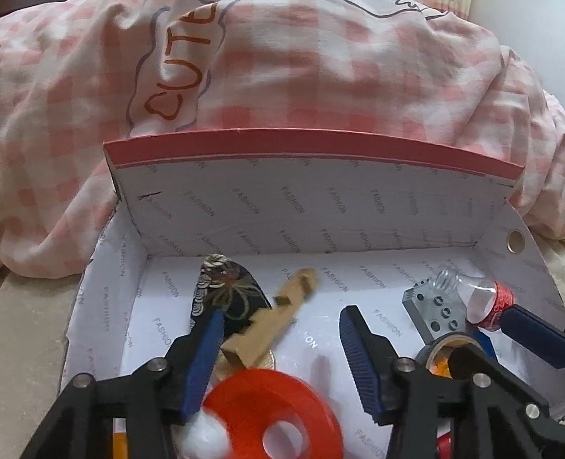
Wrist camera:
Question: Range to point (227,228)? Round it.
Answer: Depth: 17 cm.

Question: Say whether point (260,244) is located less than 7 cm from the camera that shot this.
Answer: no

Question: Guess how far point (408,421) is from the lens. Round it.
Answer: Estimated at 5 cm.

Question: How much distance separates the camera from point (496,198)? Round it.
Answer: Around 16 cm.

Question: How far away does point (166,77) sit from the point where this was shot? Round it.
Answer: Somewhere near 14 cm.

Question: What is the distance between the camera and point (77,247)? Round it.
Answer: I'd say 14 cm.

